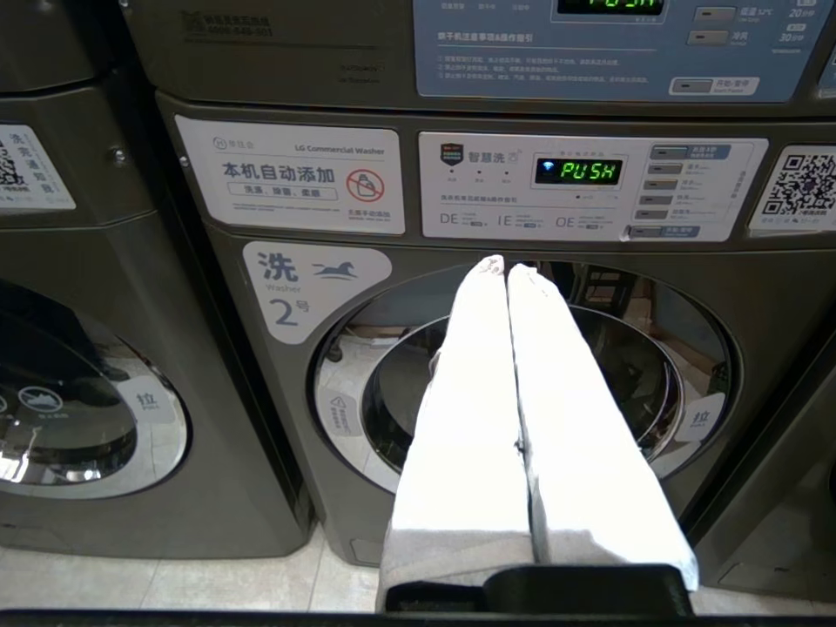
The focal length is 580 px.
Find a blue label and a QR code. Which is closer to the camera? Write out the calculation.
Blue label: pixel (714, 50), depth ≈ 39.7 cm
QR code: pixel (814, 175), depth ≈ 48.0 cm
Depths: 39.7 < 48.0
Closer to the camera: blue label
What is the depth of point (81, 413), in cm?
80.2
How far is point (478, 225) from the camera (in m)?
0.512
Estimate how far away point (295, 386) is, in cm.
72.1
